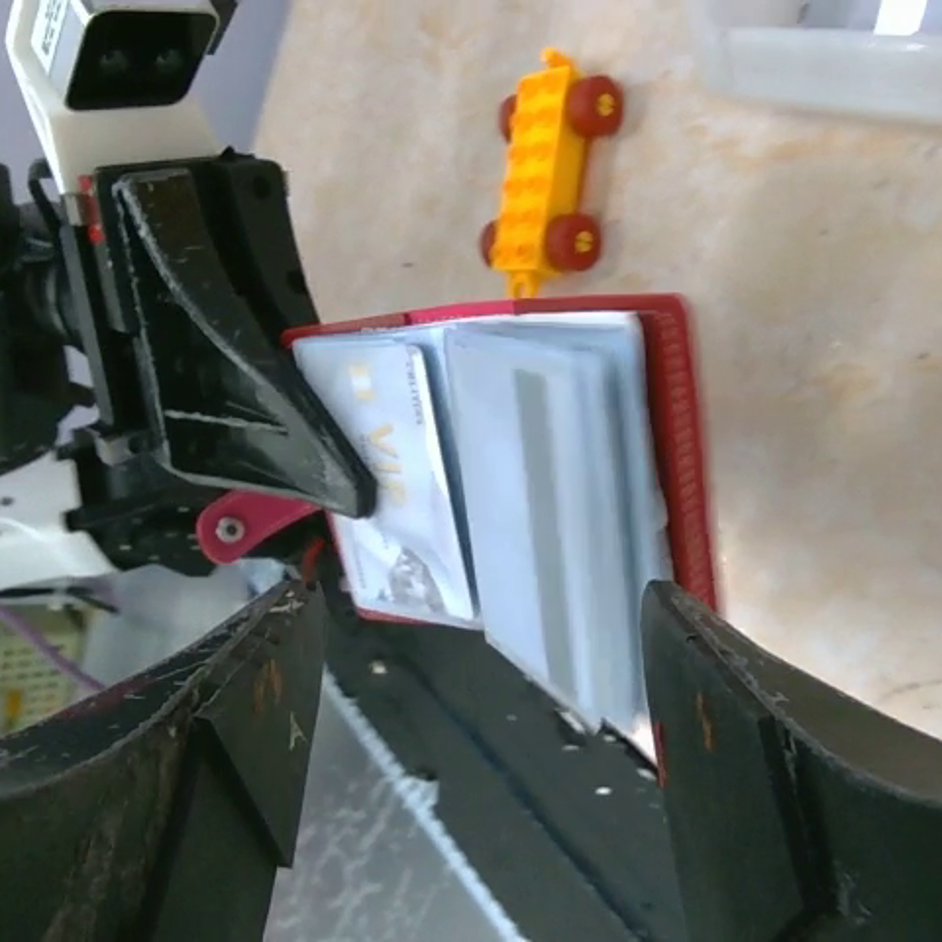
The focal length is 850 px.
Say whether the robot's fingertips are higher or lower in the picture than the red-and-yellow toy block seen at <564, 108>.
In the picture, the robot's fingertips appear lower than the red-and-yellow toy block seen at <564, 108>.
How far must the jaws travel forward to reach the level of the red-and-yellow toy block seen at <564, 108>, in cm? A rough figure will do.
31 cm ahead.
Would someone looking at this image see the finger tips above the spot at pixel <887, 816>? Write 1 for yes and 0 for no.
1.
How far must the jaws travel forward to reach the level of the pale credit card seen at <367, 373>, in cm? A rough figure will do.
10 cm ahead.
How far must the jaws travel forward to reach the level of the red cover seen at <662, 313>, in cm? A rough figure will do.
6 cm ahead.
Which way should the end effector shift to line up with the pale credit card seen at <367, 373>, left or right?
Left!
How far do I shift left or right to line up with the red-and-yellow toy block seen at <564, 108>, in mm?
Something like 35 mm right.
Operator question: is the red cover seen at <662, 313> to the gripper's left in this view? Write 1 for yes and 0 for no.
0
